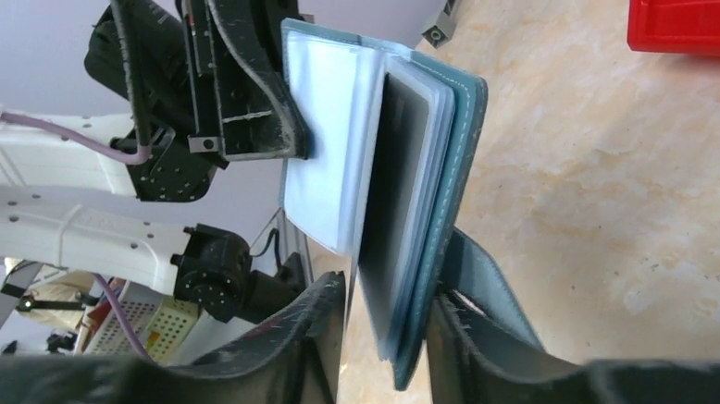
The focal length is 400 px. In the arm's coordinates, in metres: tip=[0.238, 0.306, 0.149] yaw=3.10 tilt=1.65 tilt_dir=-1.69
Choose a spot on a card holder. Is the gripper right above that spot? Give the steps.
Card holder: at (341, 65)
Spot straight below the gripper: (567, 390)
Error right in the picture: about 0.025 m, after correcting for the viewing angle (in raw pixels, the point is left of the landing spot)
Error up in the picture: about 0.072 m
Picture right, in the arm's axes = (cos(yaw), sin(yaw)) = (cos(3.10), sin(3.10)) = (-0.999, 0.042)
Picture up, in the arm's axes = (-sin(yaw), cos(yaw)) = (-0.042, -0.999)
Move = error right * picture right + error up * picture up = 0.025 * (-0.999, 0.042) + 0.072 * (-0.042, -0.999) = (-0.028, -0.071) m
Goal = tip + move = (0.238, 0.306) + (-0.028, -0.071) = (0.210, 0.235) m
Distance to move = sqrt((-0.028)^2 + (-0.071)^2) = 0.076 m
Lined up (within 0.02 m)? 0.076 >= 0.02, so no
